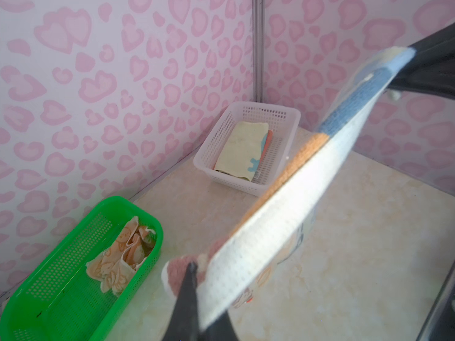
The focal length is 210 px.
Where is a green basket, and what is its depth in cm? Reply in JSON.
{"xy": [62, 278], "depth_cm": 57.6}
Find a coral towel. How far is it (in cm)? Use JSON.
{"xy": [268, 141], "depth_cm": 76.3}
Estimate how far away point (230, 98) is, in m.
0.868
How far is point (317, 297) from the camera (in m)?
0.458
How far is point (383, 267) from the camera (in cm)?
46.7
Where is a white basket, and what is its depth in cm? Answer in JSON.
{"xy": [217, 140], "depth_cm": 75.4}
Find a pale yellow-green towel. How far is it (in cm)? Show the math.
Position in the image: (242, 146)
Opposite edges: (227, 140), (261, 155)
Size in pixels = sqrt((261 - 227)^2 + (155 - 140)^2) = 37 px
Actual size: about 13.8 cm
Depth = focal length * actual size / size in pixels = 210 * 13.8 / 37 = 78.3 cm
